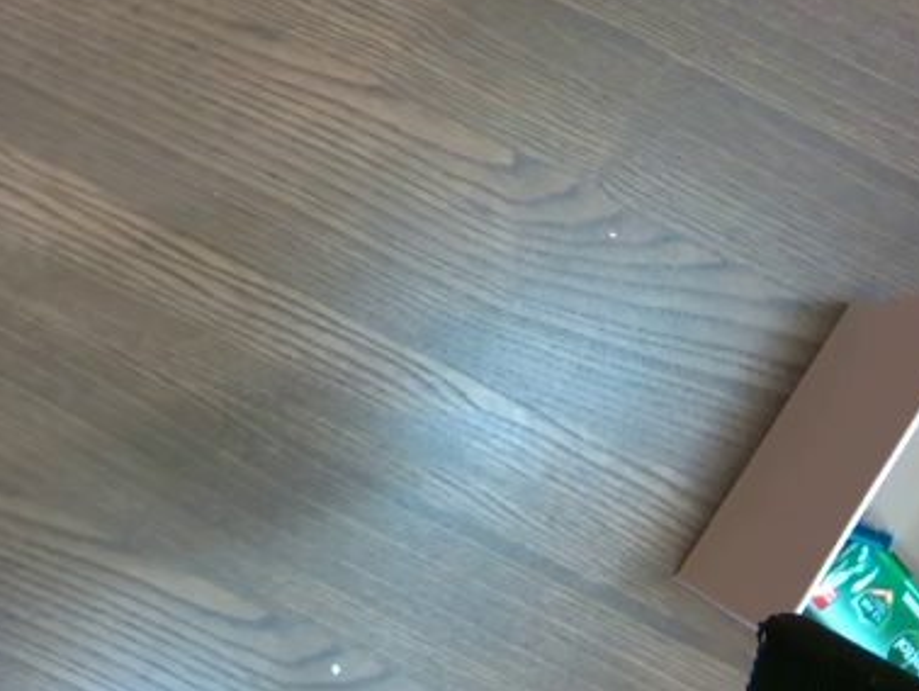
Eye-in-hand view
Q: L/R offset to the green packet from the tips?
(A) 26.0cm to the left (B) 26.0cm to the right
A: (B) 26.0cm to the right
Q: remaining end effector advance to the green packet?
(A) 24.4cm (B) 13.7cm
A: (A) 24.4cm
